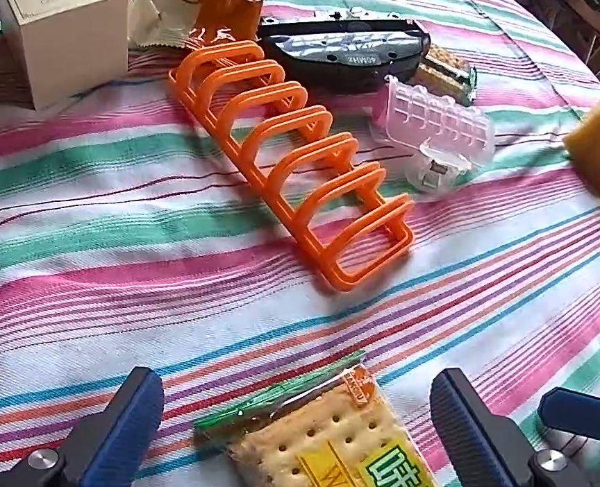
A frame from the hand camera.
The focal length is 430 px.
proximity winner the pink plastic roller at pixel (437, 122) vs the white box at pixel (62, 6)	The white box
sensor-to-striped tablecloth at pixel (96, 216) distance	5.7 inches
estimated depth of the black case at pixel (347, 52)	8.4 inches
nearest pick (the point at (14, 270), the point at (351, 162))	The point at (14, 270)
the black case at pixel (347, 52) to the striped tablecloth at pixel (96, 216) dist	6.0 inches
distance camera to the point at (418, 271)	7.1 inches
the point at (254, 248) z distance from camera	6.4 inches
